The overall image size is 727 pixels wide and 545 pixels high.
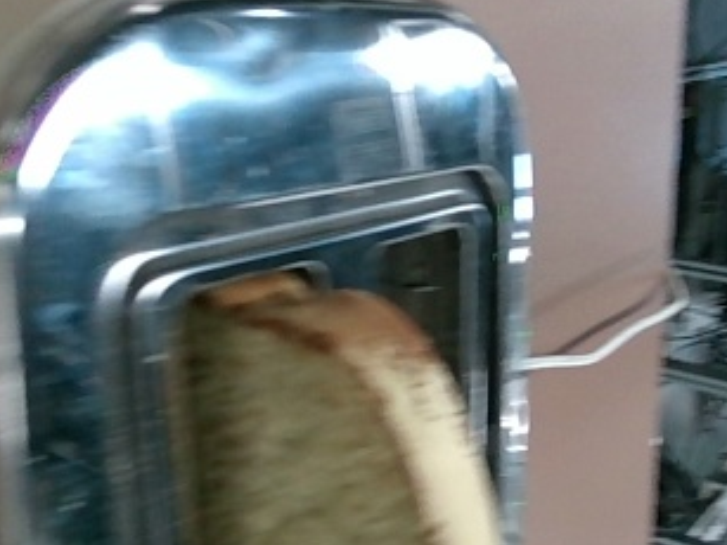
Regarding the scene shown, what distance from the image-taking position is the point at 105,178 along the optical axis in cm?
15.3

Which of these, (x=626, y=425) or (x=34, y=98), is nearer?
(x=34, y=98)

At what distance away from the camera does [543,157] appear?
585mm

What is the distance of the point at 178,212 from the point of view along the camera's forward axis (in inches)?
6.42

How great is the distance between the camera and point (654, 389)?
0.771 meters

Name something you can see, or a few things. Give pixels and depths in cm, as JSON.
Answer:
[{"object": "brown speckled bread", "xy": [342, 510], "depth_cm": 17.5}]

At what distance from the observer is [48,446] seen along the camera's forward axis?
0.155 meters

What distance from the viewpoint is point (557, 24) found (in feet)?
1.889

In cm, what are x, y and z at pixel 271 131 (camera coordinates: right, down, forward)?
(-1.7, -2.7, 17.5)

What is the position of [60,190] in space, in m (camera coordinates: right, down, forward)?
(-0.047, -0.013, 0.148)

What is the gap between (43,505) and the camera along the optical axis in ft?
0.515

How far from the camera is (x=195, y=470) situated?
189mm

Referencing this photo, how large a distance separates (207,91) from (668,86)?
610 millimetres

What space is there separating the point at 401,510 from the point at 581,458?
553 millimetres

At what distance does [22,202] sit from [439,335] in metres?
0.117

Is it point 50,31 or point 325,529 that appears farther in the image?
point 325,529

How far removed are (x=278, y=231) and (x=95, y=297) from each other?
0.132 ft

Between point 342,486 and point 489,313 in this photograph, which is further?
point 489,313
